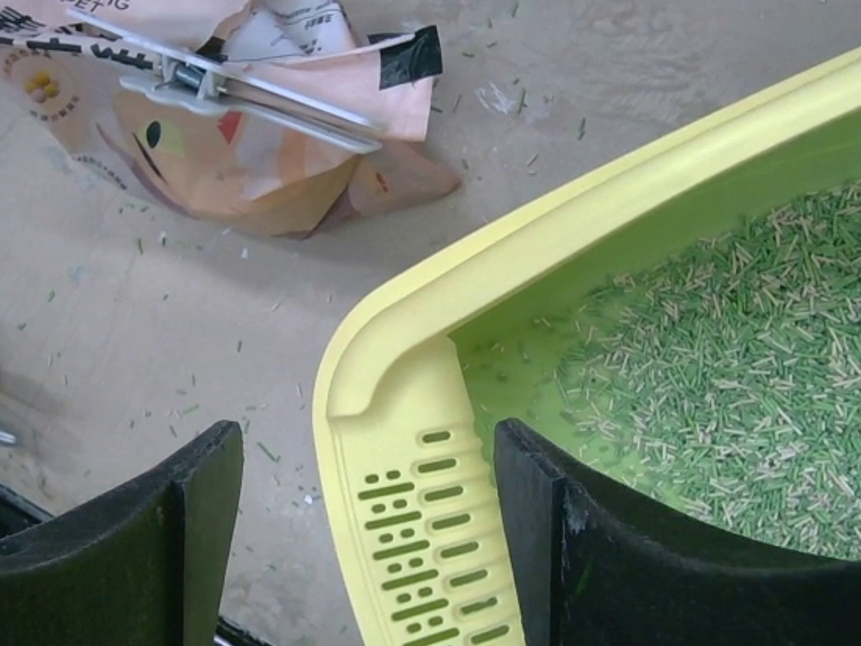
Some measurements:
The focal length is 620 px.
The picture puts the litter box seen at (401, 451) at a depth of 10.4 inches.
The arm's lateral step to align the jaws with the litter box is 0.5 inches right.
